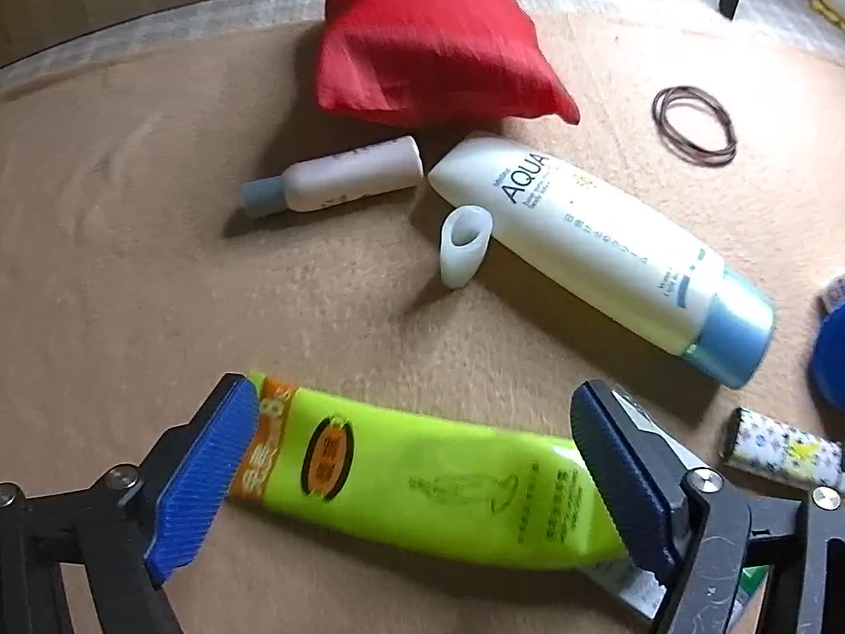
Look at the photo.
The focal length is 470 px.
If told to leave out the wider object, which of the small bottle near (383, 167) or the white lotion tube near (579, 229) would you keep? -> the small bottle
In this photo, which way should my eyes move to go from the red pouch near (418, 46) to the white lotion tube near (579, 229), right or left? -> right
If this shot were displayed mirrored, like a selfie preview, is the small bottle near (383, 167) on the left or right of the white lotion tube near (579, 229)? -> right
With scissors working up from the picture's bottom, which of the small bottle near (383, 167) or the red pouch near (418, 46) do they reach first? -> the small bottle
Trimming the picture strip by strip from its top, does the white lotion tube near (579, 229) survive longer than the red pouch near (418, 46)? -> yes
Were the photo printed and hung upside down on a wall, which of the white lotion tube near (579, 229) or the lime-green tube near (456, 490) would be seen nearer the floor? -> the white lotion tube
